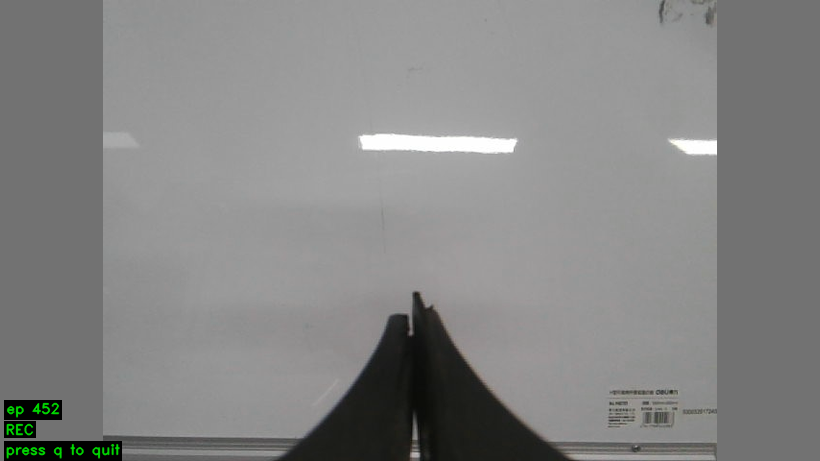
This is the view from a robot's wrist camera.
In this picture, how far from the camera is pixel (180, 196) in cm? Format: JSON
{"estimate_cm": 30.9}

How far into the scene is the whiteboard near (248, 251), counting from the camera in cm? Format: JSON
{"estimate_cm": 31.3}

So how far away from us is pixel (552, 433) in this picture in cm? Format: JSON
{"estimate_cm": 32.9}

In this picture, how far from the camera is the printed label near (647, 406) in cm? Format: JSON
{"estimate_cm": 32.9}

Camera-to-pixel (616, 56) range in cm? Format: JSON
{"estimate_cm": 30.6}

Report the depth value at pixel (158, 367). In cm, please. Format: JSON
{"estimate_cm": 32.0}

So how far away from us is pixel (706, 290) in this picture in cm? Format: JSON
{"estimate_cm": 32.2}

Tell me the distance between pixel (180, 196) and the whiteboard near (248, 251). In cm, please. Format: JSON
{"estimate_cm": 5.6}

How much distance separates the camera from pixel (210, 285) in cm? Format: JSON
{"estimate_cm": 31.5}

